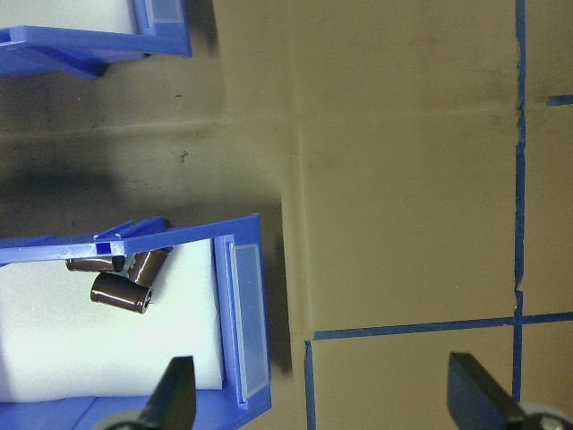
Question: Where along the depth axis is the surface at <409, 90>, counting from the camera?
A) 42.7 centimeters
B) 67.0 centimeters
Answer: A

Question: I want to know how far the surface at <199, 16> is from the camera.
A) 21.8 centimeters
B) 41.3 centimeters
C) 6.1 centimeters
D) 11.5 centimeters
Answer: B

Question: I'd like the distance from the camera to the surface at <254, 210>.
A) 73.1 centimeters
B) 44.2 centimeters
C) 121.0 centimeters
Answer: B

Question: how far away is the surface at <558, 107> from the camera in this shot
A) 43.2 centimeters
B) 13.2 centimeters
C) 29.1 centimeters
D) 19.6 centimeters
Answer: A

